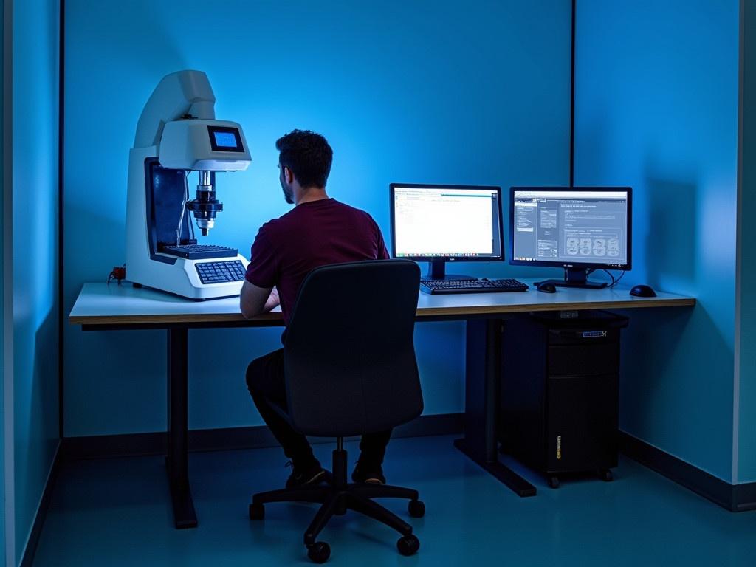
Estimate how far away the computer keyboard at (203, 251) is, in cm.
273.0
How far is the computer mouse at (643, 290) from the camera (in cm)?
290.6
